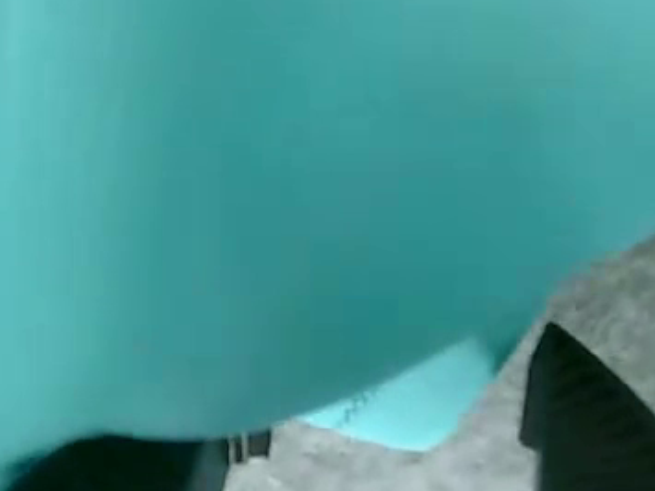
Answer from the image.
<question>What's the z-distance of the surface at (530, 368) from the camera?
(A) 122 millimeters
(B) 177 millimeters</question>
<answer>A</answer>
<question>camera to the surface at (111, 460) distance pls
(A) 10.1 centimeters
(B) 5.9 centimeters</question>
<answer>A</answer>
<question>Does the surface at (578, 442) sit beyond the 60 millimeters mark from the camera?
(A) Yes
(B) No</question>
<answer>A</answer>
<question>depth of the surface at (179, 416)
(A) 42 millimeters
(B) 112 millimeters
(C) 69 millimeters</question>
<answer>B</answer>
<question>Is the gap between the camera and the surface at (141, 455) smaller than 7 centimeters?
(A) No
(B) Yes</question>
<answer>A</answer>
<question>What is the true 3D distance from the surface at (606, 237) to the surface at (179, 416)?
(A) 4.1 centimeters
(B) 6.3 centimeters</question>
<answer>B</answer>
